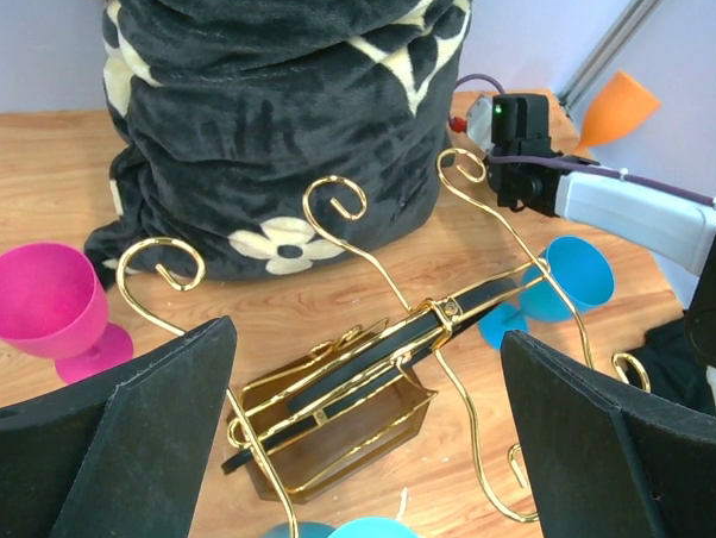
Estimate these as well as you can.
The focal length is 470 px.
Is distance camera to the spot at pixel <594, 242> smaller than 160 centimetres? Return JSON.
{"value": true}

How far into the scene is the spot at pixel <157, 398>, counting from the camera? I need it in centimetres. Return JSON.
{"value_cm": 9.8}

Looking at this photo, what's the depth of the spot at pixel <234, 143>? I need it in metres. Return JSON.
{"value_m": 0.381}

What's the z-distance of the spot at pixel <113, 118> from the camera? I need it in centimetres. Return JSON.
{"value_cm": 46.2}

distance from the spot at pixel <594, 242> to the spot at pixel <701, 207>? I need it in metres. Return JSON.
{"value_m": 0.346}

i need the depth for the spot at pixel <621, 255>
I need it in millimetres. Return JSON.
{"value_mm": 740}

